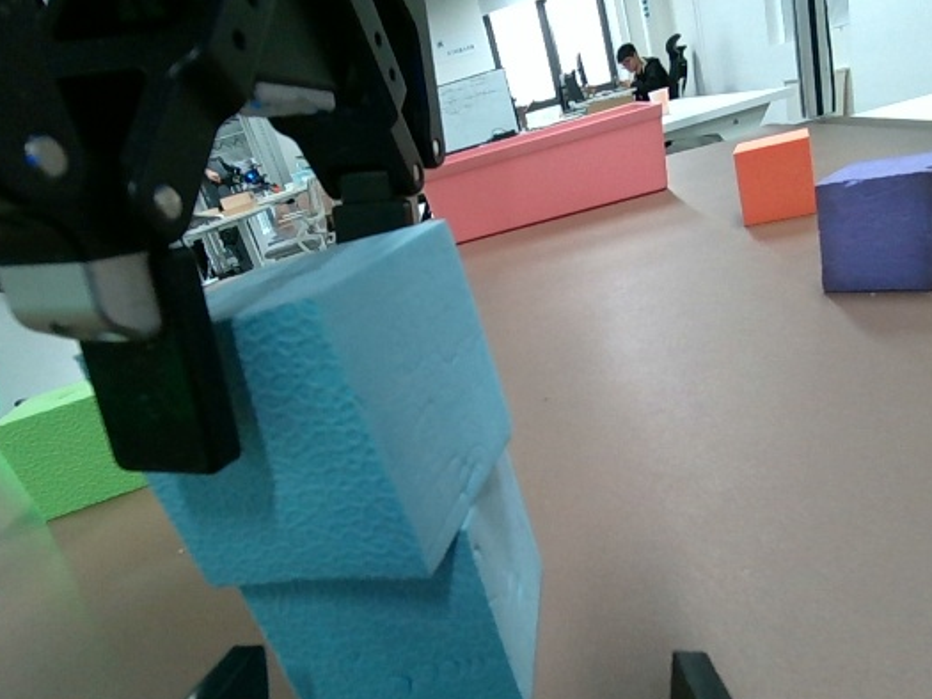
1. I need to line up with the block at (893, 212). How far sideways? Answer in a sentence.
Taken left-right from the claw, the block at (893, 212) is located 20.1 centimetres to the right.
2. How far in the gripper's pointing direction does the block at (893, 212) lie beyond the fingertips? Answer in a sentence.
The fingertips would draw level with the block at (893, 212) after a forward move of 19.6 centimetres.
